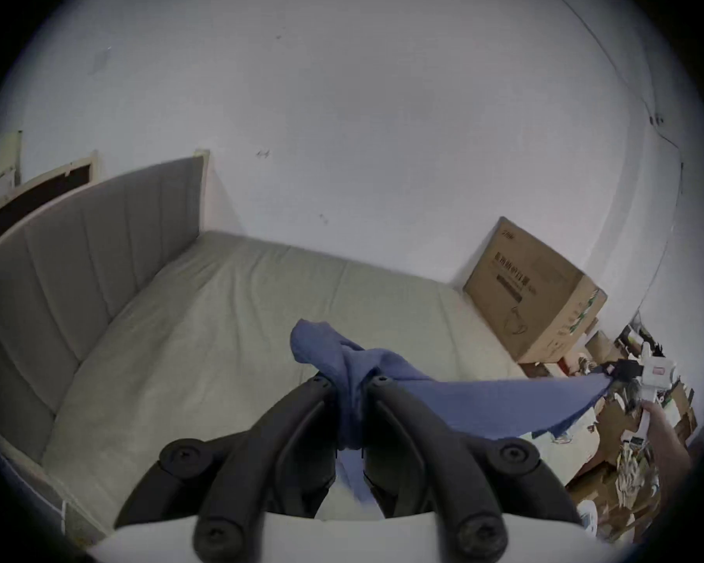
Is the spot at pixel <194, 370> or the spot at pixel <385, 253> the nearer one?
spot at pixel <194, 370>
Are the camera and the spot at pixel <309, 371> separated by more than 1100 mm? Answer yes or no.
No.
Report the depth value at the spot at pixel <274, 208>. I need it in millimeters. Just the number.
925
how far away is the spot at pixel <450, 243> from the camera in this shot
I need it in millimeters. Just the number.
1104
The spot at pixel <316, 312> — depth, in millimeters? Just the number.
698
